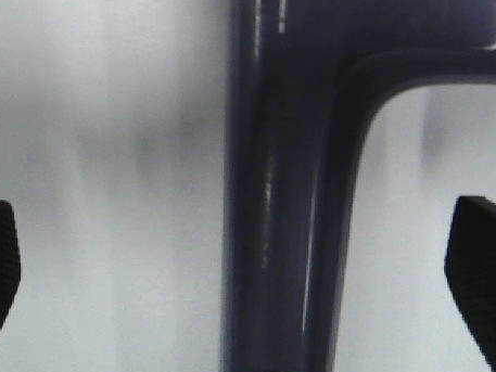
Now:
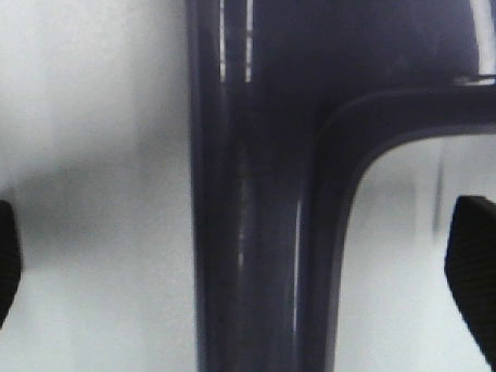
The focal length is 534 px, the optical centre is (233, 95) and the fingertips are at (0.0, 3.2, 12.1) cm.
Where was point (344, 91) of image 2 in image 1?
[363, 48]
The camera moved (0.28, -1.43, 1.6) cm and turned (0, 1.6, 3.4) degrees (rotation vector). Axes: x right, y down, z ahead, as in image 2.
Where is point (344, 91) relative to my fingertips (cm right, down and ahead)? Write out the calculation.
In image 1: (363, 48)
Lens distortion: small
Corrected for the turn = (363, 48) rotated by (0, -1.6, -3.4) degrees = (344, 41)
Disparity in y = 41 − 91 = -50 px
Pixels from centre = 41 − 95 = -54 px
Depth = (focal length × move down − pixels from centre × move ahead) / disparity = (534 × (-1.43) − (-54) × 1.6) / (-50) = (-763.62 − (-86.4)) / (-50) = -677.22 / (-50) = 13.5 cm
Right of the camera = (x − centre x) × depth / focal length = (344 − 233) × 13.5 / 534 = 2.8 cm
Down from the camera = (y − centre y) × depth / focal length = (91 − 95) × 13.5 / 534 = -0.1 cm
Offset = (right, down, depth) − fingertips = (2.8, -0.1, 13.5) − (0.0, 3.2, 12.1) = (2.8, -3.3, 1.4) cm
If I closed now, would that point be between the fingertips? no
